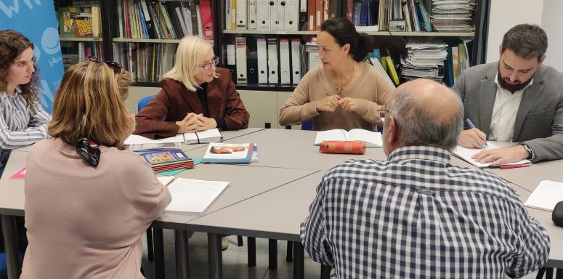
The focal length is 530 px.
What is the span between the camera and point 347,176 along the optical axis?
4.00ft

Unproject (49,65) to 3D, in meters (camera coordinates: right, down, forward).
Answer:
(-1.94, -0.62, 4.34)

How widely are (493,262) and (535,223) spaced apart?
0.86 feet

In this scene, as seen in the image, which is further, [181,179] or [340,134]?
[340,134]

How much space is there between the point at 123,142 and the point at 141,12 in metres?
3.20

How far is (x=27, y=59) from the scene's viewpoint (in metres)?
2.63

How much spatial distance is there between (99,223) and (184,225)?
0.32m

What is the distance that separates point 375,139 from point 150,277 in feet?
4.54

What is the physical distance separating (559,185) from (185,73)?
6.30 ft

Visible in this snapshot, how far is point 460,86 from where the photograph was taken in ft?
9.22

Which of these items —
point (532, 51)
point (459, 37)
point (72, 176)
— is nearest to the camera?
point (72, 176)

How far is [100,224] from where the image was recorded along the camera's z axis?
1489mm

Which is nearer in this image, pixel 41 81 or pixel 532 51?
pixel 532 51

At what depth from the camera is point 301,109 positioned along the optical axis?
305 centimetres

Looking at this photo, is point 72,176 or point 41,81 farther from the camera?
point 41,81

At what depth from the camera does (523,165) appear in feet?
7.47

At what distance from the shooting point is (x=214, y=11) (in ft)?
14.2

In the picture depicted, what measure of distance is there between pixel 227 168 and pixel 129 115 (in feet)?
2.25

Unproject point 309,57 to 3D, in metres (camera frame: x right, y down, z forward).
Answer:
(0.23, -0.68, 4.37)

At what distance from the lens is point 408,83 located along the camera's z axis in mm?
1329

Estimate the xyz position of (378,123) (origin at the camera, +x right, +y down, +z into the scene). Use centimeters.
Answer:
(53, -9, 297)

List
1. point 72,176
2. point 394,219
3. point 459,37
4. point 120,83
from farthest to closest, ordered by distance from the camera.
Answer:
point 459,37
point 120,83
point 72,176
point 394,219

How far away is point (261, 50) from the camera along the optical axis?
14.5ft
